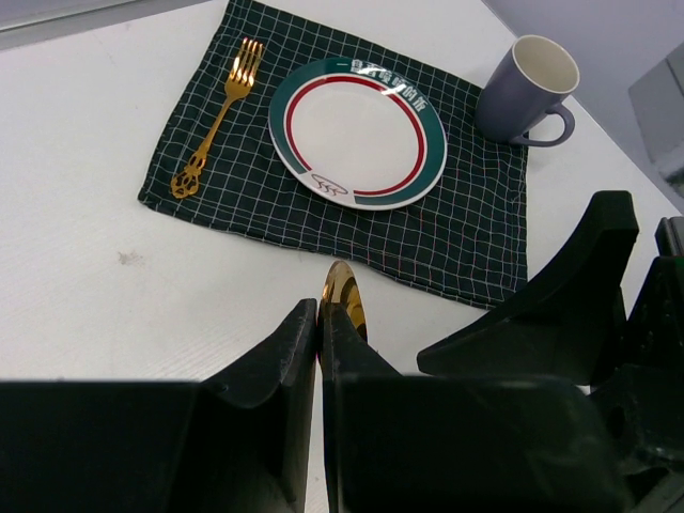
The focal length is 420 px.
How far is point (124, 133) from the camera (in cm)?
40.6
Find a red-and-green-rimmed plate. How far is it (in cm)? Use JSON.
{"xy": [356, 130], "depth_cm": 46.7}
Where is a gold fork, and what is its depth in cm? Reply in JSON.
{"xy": [219, 118], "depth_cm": 43.3}
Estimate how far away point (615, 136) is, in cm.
63.6
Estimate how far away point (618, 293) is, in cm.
14.7
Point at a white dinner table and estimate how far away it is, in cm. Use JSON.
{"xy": [107, 278], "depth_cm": 35.2}
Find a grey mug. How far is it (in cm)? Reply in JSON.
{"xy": [527, 91], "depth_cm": 43.7}
